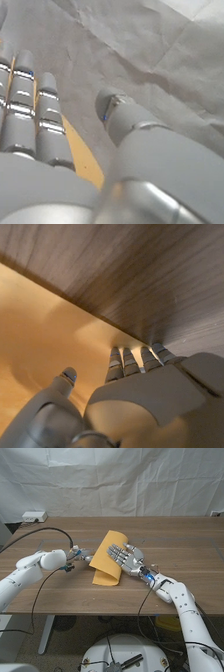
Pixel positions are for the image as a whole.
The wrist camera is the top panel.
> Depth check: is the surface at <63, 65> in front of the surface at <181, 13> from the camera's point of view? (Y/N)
N
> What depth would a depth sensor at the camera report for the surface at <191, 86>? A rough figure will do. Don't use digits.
fifty-four centimetres
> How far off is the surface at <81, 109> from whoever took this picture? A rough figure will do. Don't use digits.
sixty-one centimetres
